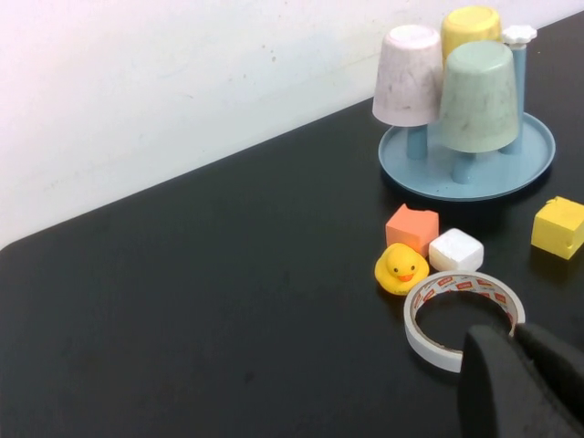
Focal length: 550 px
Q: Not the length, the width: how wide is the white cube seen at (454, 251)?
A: about 1.9 in
